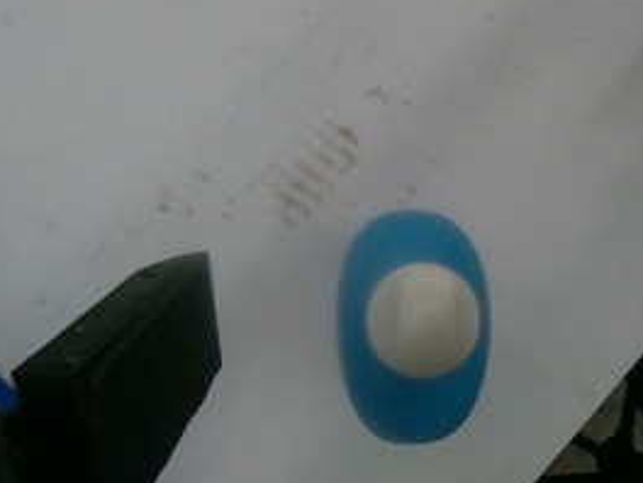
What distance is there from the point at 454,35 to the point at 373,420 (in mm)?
264

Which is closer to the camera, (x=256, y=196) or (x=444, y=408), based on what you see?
(x=444, y=408)

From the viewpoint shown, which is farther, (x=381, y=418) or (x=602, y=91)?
(x=602, y=91)

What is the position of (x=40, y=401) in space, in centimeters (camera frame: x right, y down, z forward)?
(-3.3, 1.9, 6.6)

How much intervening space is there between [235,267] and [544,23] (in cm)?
25.8

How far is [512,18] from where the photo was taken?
33.7cm

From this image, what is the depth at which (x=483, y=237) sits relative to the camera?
0.332 meters

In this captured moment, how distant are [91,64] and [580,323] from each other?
356 millimetres

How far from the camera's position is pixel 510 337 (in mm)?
329

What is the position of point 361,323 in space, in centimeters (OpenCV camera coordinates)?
(1.3, 2.5, 16.1)

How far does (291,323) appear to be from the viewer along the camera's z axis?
33.9 cm

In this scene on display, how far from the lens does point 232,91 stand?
13.73 inches

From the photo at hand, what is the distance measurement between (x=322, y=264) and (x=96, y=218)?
145mm

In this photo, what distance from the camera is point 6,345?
1.161 feet

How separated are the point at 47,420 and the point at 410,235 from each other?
0.408 ft

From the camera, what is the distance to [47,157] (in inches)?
14.04

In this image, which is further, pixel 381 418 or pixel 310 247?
pixel 310 247

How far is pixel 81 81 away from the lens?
0.357 meters

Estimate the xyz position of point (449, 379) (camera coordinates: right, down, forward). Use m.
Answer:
(0.039, 0.042, 0.157)

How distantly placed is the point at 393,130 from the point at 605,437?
747 millimetres

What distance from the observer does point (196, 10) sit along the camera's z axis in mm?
353
